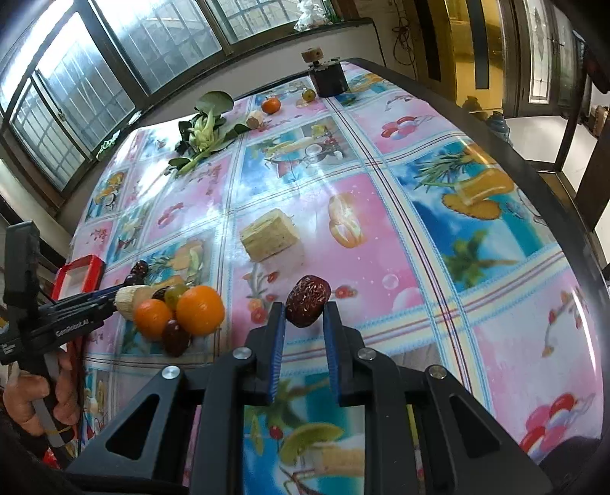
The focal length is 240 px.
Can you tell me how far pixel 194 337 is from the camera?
16.0cm

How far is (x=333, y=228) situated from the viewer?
0.171 metres

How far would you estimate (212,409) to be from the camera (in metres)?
0.051

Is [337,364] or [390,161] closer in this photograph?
[337,364]

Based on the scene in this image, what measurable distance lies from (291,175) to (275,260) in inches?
3.89

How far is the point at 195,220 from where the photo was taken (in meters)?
0.244

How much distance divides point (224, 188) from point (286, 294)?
167 mm

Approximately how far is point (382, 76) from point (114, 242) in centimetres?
55.7

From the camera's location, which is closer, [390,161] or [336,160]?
[390,161]

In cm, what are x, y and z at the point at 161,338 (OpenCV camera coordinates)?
(-10.8, 6.7, 14.8)

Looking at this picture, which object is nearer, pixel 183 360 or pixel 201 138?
pixel 183 360

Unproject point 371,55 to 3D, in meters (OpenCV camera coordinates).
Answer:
(0.385, -1.080, 0.916)

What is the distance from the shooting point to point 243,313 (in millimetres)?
158

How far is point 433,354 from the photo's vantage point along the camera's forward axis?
0.332 feet

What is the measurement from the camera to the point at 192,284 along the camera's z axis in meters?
0.191

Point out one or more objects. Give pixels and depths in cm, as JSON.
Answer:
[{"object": "dark jar", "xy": [328, 77], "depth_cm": 30.3}]

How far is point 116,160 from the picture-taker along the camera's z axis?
17.07 inches

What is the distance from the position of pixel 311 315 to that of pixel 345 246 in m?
0.058
